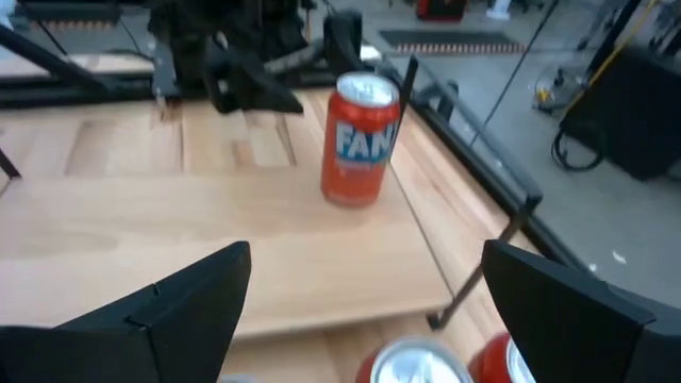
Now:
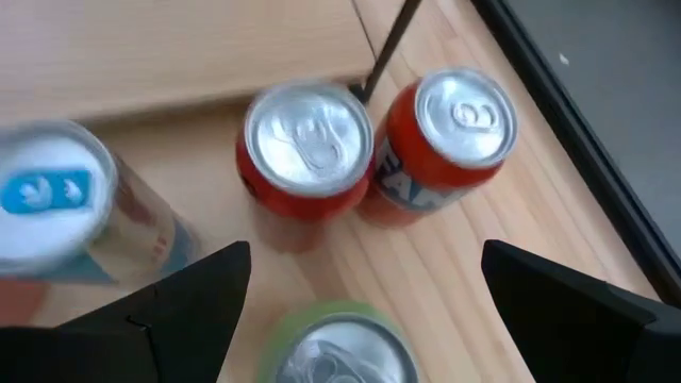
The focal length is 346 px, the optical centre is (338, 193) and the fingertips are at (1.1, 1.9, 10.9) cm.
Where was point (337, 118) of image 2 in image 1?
[443, 375]
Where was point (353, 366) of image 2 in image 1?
out of view
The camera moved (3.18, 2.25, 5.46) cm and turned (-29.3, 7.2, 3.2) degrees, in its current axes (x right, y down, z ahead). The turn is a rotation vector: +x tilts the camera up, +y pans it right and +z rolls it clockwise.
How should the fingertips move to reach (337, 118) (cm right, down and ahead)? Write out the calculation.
Match in image 1: (443, 375)
Lens distortion: small
With the camera's turn undone = (443, 375) rotated by (29.3, -7.2, -3.2) degrees = (391, 177)
Parallax in y = 177 - 118 = 59 px
Pixels from centre = 177 - 193 = -16 px
Depth = (focal length * move down - pixels from centre * move ahead) / parallax = (346 * 2.25 - (-16) * 5.46) / 59 = (778.5 - (-87.36)) / 59 = 865.86 / 59 = 14.7 cm
Right of the camera = (x - centre x) * depth / focal length = (337 - 338) * 14.7 / 346 = 0.0 cm
Down from the camera = (y - centre y) * depth / focal length = (118 - 193) * 14.7 / 346 = -3.2 cm
From the fingertips = (right, down, depth) - fingertips = (0.0, -3.2, 14.7) - (1.1, 1.9, 10.9) = (-1.1, -5.1, 3.8) cm
Between the fingers? no
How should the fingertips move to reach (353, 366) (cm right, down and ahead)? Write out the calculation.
Match in image 1: out of view, so can't triangulate
Estimated depth ≈ 12.3 cm
Right of the camera = (x - centre x) * depth / focal length = (353 - 338) * 12.3 / 346 = 0.5 cm
Down from the camera = (y - centre y) * depth / focal length = (366 - 193) * 12.3 / 346 = 6.2 cm
From the fingertips = (right, down, depth) - fingertips = (0.5, 6.2, 12.3) - (1.1, 1.9, 10.9) = (-0.6, 4.3, 1.4) cm
Between the fingers? no
